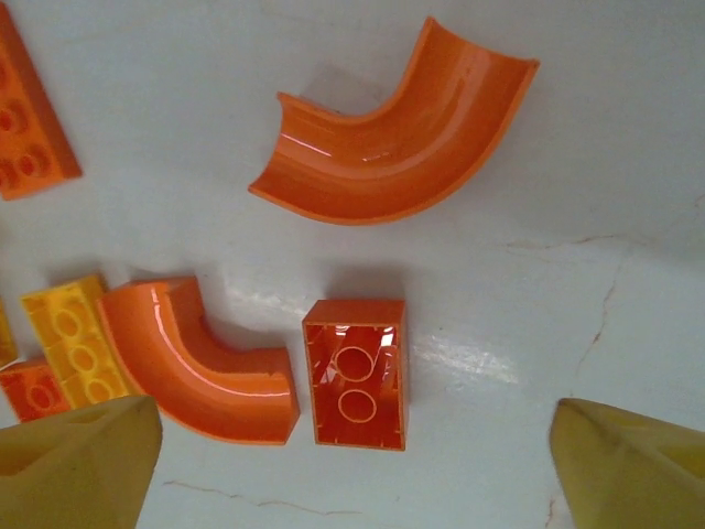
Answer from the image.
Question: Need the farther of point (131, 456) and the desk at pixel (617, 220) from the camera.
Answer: desk at pixel (617, 220)

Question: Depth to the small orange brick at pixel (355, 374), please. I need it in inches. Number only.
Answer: 5.6

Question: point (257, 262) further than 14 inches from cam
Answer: No.

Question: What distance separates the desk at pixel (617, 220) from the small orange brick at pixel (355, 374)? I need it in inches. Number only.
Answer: 3.8

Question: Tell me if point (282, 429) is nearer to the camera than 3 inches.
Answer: No.

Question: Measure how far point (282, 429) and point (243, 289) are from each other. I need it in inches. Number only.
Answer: 2.2

